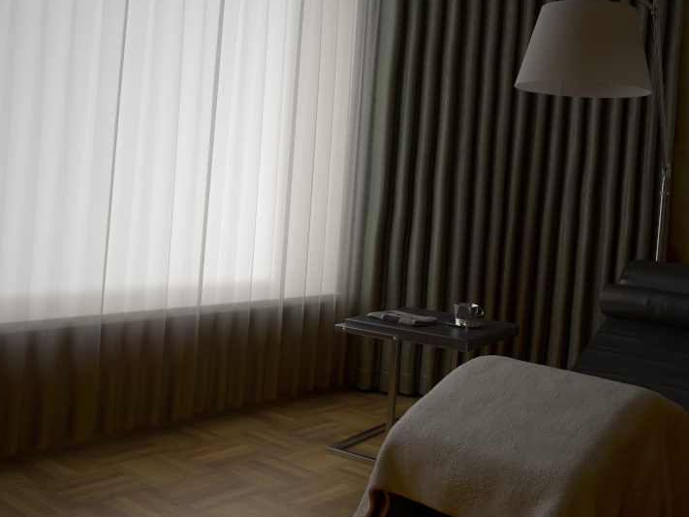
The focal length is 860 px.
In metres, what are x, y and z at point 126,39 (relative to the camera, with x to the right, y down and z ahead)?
(-0.81, -0.81, 3.15)

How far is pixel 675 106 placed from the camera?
4.21 meters

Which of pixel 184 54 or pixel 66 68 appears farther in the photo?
pixel 184 54

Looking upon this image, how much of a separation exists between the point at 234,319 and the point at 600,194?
6.36 feet

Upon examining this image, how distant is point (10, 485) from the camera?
2.84m

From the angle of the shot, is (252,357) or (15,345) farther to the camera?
(252,357)

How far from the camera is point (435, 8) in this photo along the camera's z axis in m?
4.06

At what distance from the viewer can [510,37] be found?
4.11m

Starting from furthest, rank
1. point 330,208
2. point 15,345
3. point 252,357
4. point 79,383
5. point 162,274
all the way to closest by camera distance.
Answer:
point 330,208 → point 252,357 → point 162,274 → point 79,383 → point 15,345

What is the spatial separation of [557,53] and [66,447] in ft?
7.30

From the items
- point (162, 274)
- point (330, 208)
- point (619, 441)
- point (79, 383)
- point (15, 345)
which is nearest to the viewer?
point (619, 441)

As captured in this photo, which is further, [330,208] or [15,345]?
[330,208]

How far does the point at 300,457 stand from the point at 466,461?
3.57ft

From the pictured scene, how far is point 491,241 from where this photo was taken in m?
4.23

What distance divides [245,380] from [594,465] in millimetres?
1944

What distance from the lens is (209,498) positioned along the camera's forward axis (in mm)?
2836

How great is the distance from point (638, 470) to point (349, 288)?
202cm

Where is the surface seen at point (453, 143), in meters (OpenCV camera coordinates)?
(0.54, -0.57, 4.20)

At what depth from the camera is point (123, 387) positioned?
3.34m

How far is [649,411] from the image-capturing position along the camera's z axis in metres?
2.42

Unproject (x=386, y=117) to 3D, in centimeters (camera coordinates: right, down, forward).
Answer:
(20, -68, 411)

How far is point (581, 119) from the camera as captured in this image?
166 inches

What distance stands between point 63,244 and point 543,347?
2499 mm
